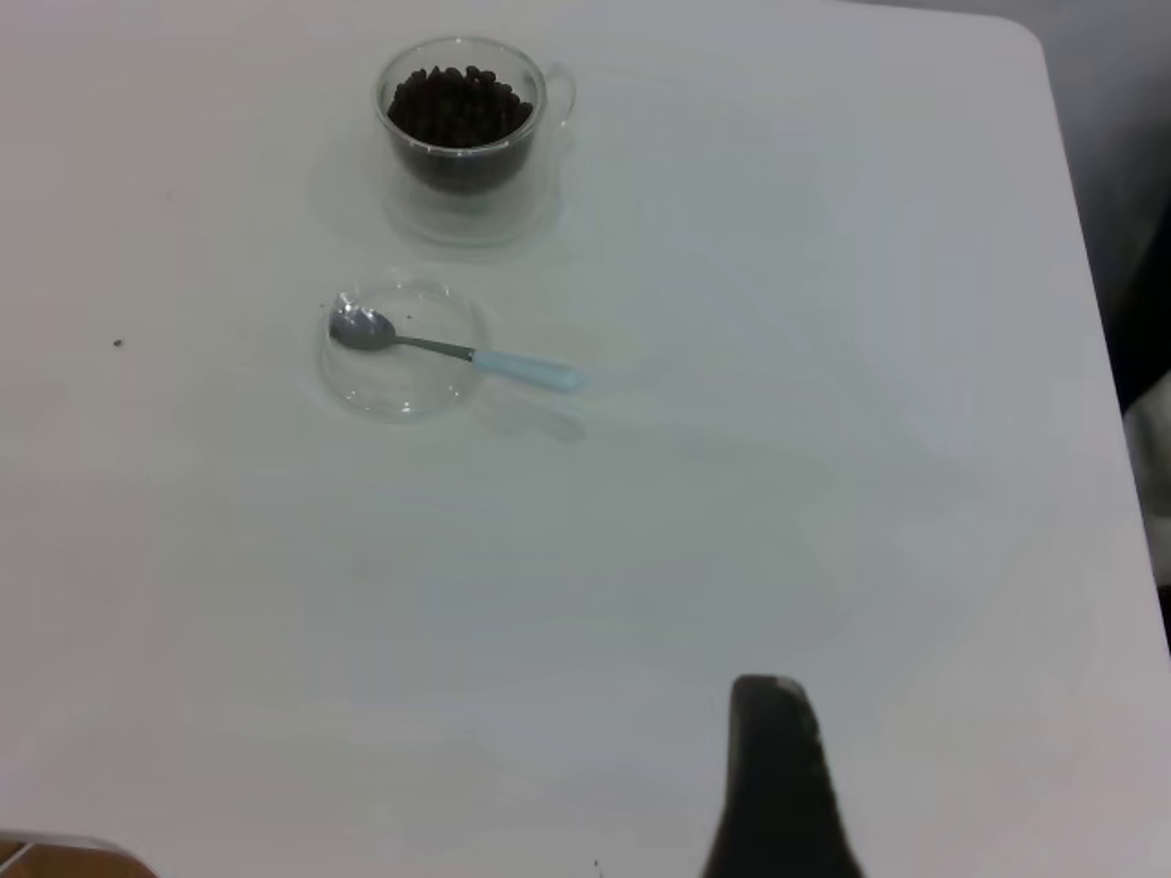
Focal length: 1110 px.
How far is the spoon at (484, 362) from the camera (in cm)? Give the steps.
Actual size ≈ 13.0 cm
Opposite edges: (330, 321), (577, 388)
Size in pixels = √((577 − 330)² + (388 − 321)²) = 256 px
Depth = focal length × actual size / size in pixels = 1110 × 13.0 / 256 = 56.4 cm
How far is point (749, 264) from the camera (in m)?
0.600
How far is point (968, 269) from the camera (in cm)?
60.4
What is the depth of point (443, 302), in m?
0.577
